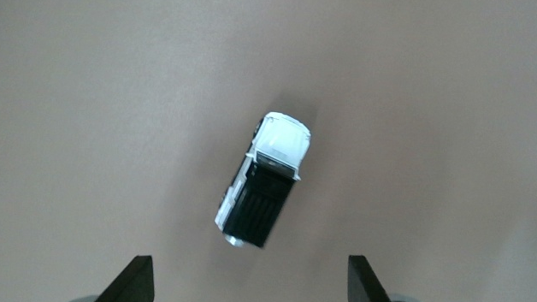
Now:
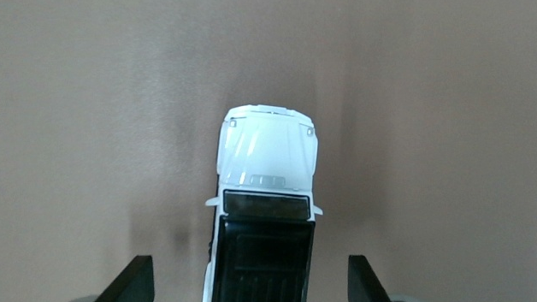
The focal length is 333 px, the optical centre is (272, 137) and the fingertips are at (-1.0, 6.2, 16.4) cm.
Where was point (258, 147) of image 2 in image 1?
[280, 137]
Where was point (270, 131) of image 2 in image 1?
[288, 130]
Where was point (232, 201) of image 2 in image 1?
[259, 157]
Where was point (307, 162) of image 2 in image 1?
[300, 152]
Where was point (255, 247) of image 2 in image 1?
[265, 182]
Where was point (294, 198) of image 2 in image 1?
[289, 167]
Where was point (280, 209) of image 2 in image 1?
[281, 169]
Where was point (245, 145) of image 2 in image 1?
[274, 134]
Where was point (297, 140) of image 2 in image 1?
[299, 139]
